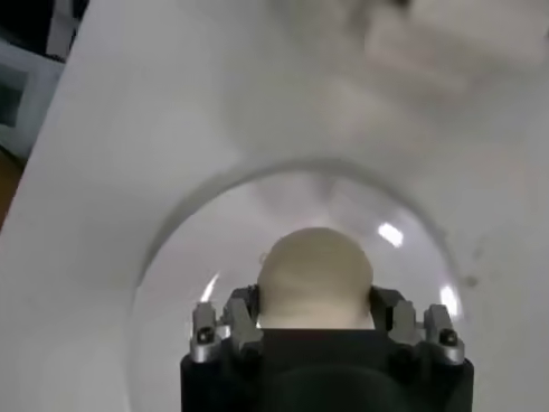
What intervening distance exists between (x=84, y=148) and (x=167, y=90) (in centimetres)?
9.1

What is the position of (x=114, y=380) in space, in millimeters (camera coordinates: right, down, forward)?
(-141, 154, 331)

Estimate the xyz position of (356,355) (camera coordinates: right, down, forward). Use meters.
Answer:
(0.034, 0.062, 0.150)

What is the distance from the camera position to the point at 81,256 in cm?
33.4

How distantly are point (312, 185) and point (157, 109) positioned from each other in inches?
6.38

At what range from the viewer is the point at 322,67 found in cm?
37.2

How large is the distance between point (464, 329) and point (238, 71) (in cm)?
35.5

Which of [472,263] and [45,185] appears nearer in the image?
[45,185]

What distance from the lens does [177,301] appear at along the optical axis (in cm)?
32.8

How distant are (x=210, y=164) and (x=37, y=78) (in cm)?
67.6

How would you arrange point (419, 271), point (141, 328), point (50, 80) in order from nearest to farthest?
point (141, 328) < point (419, 271) < point (50, 80)

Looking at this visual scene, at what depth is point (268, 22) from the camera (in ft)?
1.207

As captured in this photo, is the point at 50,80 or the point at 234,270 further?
the point at 50,80

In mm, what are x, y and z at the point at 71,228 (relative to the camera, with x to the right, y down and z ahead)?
(-180, 20, 335)

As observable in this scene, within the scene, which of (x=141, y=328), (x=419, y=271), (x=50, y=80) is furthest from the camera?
(x=50, y=80)

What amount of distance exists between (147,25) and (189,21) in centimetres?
4.0

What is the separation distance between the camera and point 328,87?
0.371 metres

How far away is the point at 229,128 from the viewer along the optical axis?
1.171 feet

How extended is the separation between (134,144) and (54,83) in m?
0.609

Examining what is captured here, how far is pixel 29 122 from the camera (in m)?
0.820

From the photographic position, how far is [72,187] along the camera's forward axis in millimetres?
337

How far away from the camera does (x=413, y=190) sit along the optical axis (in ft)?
1.235

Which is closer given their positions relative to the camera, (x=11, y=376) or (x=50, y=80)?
(x=11, y=376)
